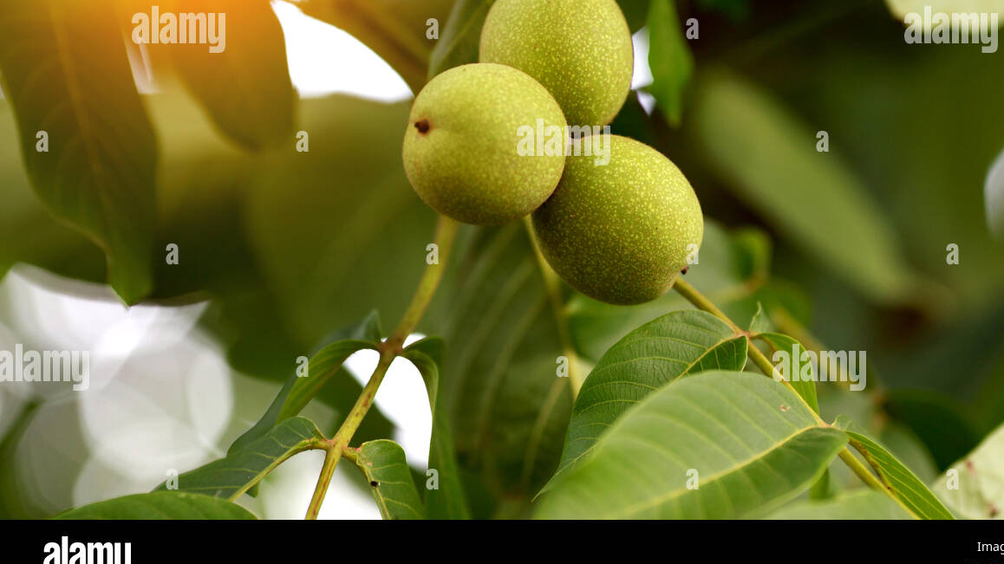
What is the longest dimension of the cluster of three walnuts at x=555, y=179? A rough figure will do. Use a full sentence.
Along its longest axis, the cluster of three walnuts at x=555, y=179 measures 8 centimetres.
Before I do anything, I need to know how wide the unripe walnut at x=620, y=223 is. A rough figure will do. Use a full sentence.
The unripe walnut at x=620, y=223 measures 4 centimetres across.
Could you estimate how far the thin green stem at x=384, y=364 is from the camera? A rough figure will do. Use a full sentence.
The distance from the camera to the thin green stem at x=384, y=364 is 35 centimetres.
